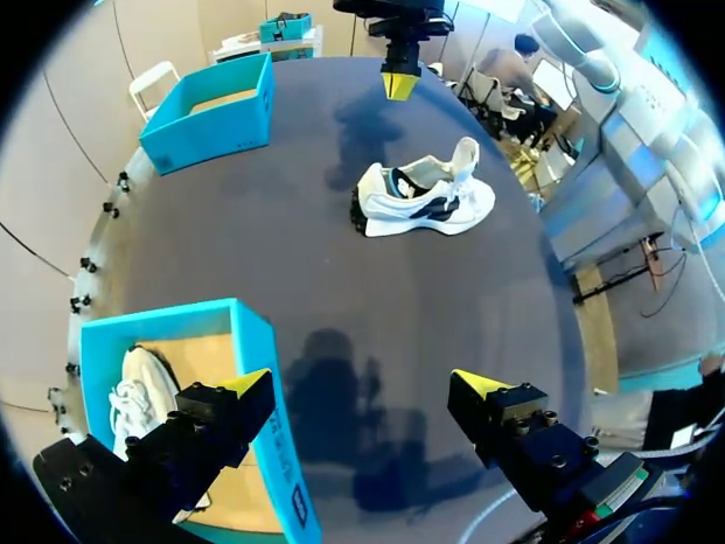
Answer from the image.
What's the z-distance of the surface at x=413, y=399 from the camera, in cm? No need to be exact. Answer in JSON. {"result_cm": 33}
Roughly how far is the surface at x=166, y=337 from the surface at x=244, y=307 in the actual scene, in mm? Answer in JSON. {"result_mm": 207}
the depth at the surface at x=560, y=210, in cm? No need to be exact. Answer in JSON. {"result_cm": 66}
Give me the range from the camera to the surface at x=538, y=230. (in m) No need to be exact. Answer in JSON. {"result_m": 0.49}
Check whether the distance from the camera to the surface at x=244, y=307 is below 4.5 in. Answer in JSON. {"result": false}
